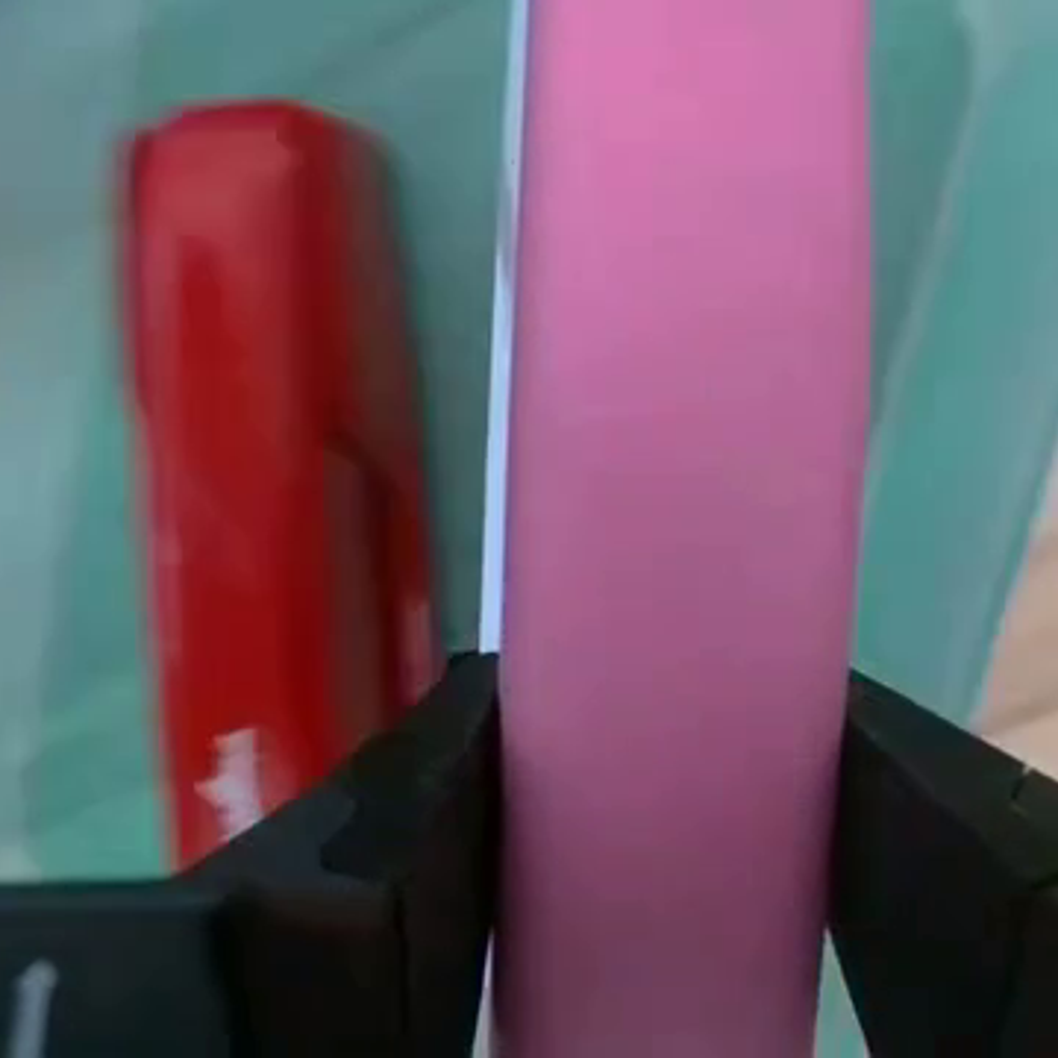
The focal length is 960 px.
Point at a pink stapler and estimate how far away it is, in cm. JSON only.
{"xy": [677, 442], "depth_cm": 8.1}
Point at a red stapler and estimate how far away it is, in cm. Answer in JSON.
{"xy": [271, 471], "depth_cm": 15.3}
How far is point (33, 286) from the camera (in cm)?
20.3
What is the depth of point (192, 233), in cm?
15.2
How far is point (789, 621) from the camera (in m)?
0.082
